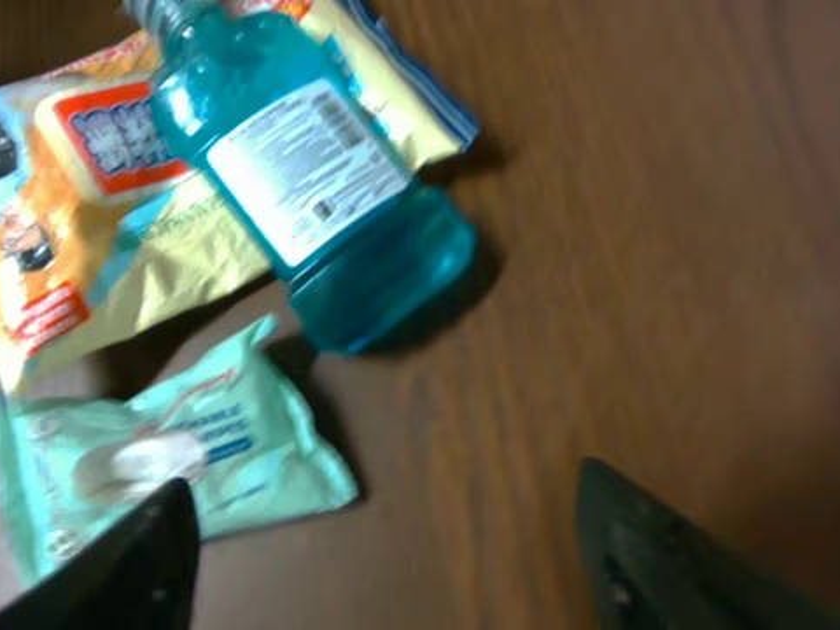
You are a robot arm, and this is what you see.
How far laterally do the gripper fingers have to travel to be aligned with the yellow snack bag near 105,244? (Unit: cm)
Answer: Something like 10.1 cm left.
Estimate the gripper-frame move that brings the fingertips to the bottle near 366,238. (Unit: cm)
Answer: To get to the bottle near 366,238: 0.3 cm left, 0.7 cm up and 13.5 cm forward.
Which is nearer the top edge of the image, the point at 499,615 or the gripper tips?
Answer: The gripper tips are closer to the top edge than the point at 499,615.
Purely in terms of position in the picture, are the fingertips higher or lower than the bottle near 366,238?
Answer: The fingertips are lower in the picture.
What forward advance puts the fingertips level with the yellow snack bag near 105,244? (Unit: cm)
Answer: 13.3 cm along the approach axis.
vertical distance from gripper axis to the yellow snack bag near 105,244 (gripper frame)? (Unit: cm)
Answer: 0.6 cm up.
